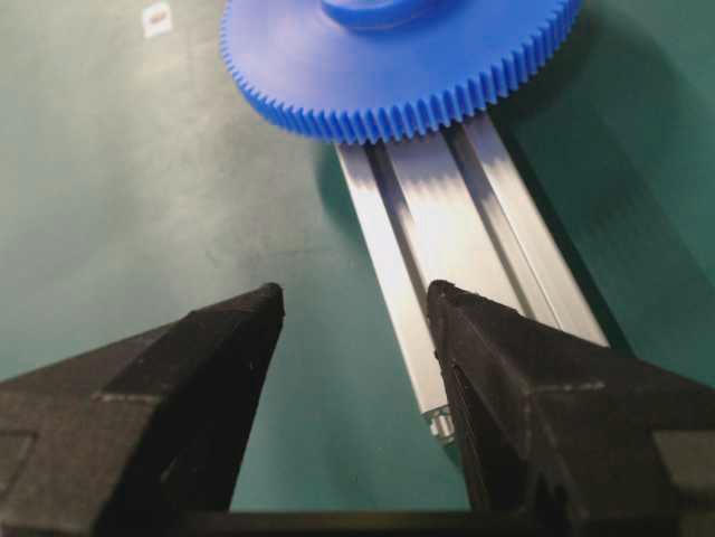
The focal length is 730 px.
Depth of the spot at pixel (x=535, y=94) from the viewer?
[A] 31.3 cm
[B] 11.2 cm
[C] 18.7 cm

A

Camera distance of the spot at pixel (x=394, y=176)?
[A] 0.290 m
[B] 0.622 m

A

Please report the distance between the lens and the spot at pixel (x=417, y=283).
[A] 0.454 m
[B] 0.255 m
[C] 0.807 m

B

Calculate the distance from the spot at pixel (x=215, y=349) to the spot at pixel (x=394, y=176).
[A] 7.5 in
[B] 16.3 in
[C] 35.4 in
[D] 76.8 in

A

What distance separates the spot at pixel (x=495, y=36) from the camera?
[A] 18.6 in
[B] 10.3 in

B

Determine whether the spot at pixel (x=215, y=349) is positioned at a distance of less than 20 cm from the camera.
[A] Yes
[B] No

A

